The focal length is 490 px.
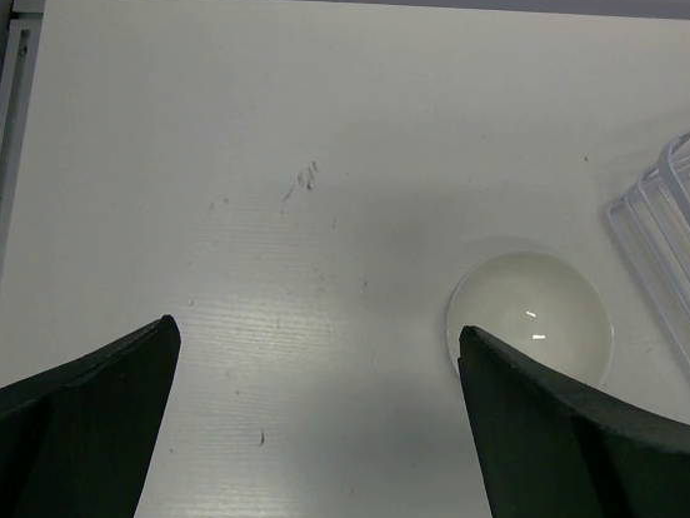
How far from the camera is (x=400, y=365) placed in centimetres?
39.2

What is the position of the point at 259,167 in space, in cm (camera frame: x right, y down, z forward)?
(-7.4, -7.9, 42.4)

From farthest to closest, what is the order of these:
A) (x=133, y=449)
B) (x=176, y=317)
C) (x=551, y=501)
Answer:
(x=176, y=317) > (x=133, y=449) > (x=551, y=501)

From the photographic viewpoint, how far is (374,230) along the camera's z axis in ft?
1.364

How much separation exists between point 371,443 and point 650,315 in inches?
10.14

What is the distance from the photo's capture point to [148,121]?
0.429m

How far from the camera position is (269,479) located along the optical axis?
367 mm

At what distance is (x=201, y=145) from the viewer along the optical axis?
42.6cm

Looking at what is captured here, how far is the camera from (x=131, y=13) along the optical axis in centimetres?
45.3

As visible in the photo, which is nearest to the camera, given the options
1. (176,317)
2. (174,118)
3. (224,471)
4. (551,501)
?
(551,501)

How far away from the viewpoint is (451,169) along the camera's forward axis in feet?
1.417

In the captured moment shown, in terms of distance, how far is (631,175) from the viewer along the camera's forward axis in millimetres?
440

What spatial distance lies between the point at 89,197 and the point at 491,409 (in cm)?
39.8

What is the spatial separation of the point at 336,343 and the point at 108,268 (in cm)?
19.8

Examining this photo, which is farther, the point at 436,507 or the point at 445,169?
the point at 445,169

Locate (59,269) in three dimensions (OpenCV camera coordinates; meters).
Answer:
(-0.235, 0.009, 0.396)

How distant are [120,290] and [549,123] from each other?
400mm

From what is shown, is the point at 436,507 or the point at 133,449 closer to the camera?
the point at 133,449

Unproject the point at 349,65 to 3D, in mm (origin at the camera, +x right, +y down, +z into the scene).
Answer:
(4, -176, 450)

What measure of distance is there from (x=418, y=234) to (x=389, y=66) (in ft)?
0.524

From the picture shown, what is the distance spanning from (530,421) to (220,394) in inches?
12.82

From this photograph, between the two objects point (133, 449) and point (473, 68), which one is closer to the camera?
point (133, 449)

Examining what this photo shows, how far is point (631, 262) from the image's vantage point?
0.421 metres
